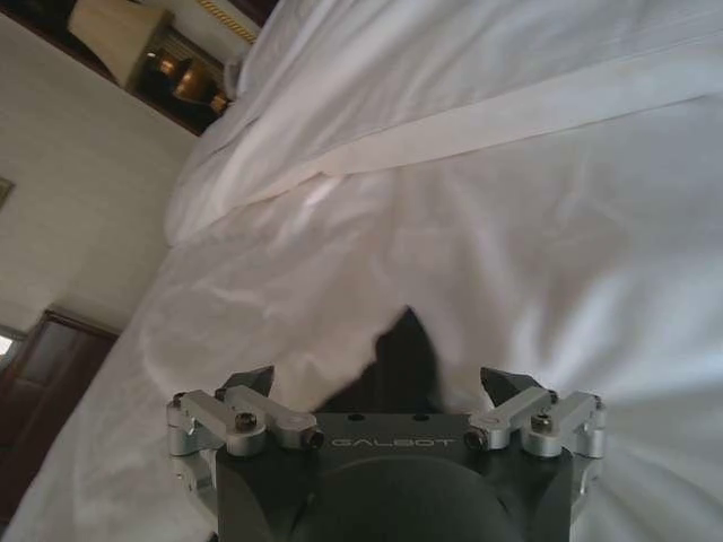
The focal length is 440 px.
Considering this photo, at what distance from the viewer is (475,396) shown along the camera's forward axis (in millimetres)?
237

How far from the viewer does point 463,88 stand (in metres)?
0.300

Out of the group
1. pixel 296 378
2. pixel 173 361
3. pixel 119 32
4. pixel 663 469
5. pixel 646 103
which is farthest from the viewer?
pixel 119 32

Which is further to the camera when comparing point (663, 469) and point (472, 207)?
point (472, 207)

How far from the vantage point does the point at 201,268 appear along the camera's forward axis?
2.772 feet

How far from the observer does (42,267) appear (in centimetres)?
289.0

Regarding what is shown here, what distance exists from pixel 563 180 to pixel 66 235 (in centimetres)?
341.4

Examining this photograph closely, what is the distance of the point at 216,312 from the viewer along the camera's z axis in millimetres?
635

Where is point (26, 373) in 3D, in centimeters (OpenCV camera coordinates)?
(-187.1, 56.0, 248.2)

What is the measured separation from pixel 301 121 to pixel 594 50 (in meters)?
0.393

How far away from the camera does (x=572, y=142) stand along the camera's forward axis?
26.2cm

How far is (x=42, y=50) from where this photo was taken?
2878 mm

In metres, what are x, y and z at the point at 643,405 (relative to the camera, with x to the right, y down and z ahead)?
(0.121, 0.056, 0.186)

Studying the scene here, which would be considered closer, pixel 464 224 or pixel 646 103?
pixel 646 103

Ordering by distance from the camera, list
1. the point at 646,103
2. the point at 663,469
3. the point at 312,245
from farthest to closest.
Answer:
1. the point at 312,245
2. the point at 646,103
3. the point at 663,469

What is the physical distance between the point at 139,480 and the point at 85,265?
291.7 cm

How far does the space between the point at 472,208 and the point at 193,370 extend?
0.446 m

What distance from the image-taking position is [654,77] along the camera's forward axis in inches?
8.63

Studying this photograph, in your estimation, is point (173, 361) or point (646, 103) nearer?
point (646, 103)

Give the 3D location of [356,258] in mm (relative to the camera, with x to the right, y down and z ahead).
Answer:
(-1, -15, 405)

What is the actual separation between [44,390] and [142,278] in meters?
0.954

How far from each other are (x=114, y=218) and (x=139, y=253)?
0.291 m

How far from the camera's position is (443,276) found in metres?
0.298
